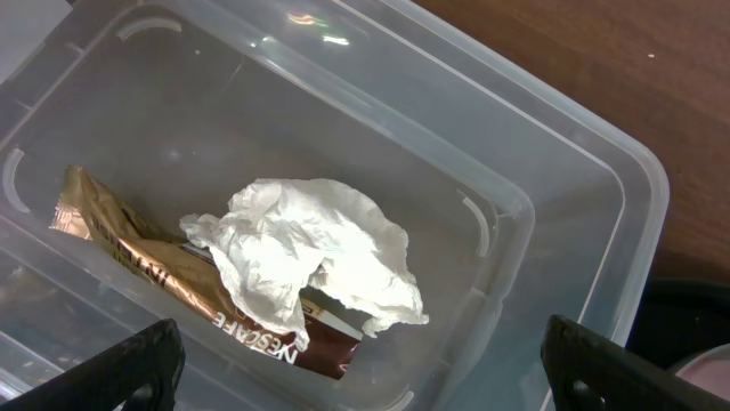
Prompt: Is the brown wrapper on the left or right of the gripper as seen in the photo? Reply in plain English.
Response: For the brown wrapper, it's left.

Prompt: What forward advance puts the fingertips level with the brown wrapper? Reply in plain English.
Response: Around 9.4 cm to go.

